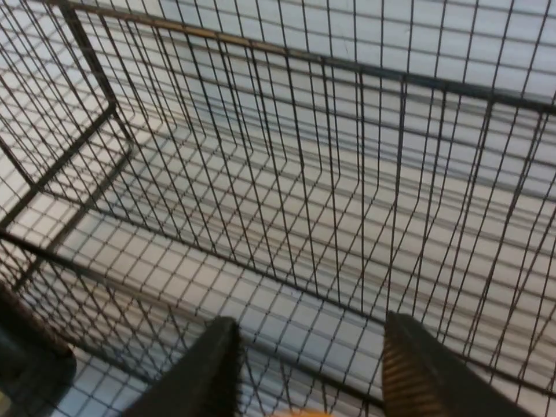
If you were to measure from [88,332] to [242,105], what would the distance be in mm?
200

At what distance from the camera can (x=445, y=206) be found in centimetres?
36.9

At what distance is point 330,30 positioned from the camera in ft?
1.061

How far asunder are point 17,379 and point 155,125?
26.0 centimetres

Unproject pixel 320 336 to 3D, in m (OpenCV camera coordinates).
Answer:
(0.026, 0.078, 0.320)

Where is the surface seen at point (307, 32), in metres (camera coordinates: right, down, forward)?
(0.019, -0.111, 0.333)

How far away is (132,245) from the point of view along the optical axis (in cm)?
38.5

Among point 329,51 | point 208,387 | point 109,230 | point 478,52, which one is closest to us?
point 208,387

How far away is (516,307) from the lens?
1.036ft

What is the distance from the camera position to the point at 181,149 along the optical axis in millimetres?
445

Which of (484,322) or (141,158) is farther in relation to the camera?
(141,158)

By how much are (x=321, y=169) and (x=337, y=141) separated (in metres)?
0.026

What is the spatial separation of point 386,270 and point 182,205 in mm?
158

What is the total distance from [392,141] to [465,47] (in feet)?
0.318

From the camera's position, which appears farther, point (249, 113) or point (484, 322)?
point (249, 113)

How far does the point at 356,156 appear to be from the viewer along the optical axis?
1.352ft

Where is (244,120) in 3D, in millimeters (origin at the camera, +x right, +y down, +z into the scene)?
(-27, -72, 432)

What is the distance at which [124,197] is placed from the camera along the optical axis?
1.373 ft

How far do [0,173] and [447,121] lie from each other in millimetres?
365

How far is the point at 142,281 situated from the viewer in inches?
14.28

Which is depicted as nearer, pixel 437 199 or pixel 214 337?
pixel 214 337

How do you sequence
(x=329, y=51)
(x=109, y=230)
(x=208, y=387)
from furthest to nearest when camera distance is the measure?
(x=109, y=230)
(x=329, y=51)
(x=208, y=387)

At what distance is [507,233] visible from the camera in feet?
1.138
